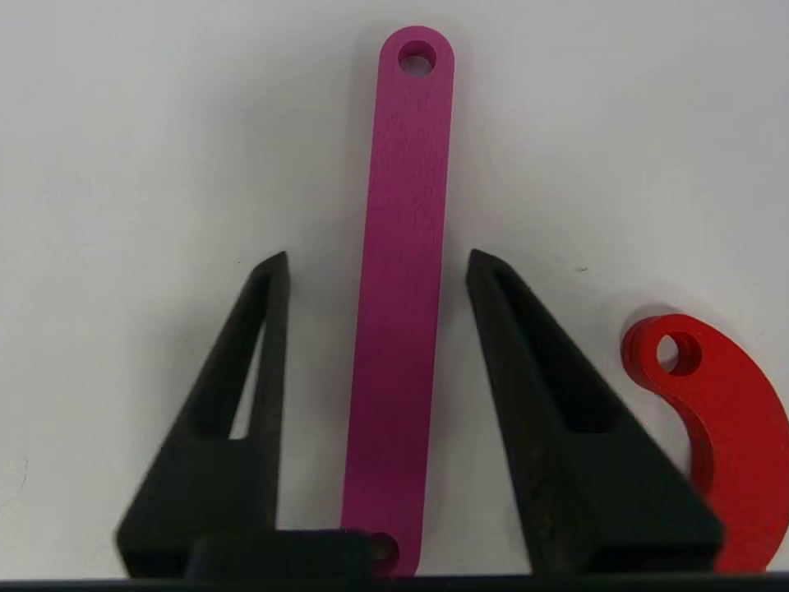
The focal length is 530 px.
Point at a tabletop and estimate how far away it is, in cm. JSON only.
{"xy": [25, 206], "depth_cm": 13.5}
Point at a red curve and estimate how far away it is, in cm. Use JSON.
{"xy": [731, 428], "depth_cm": 11.7}
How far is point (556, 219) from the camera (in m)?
0.131
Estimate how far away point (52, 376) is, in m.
0.130
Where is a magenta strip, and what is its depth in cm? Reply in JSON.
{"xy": [399, 280], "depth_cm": 12.2}
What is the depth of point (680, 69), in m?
0.135
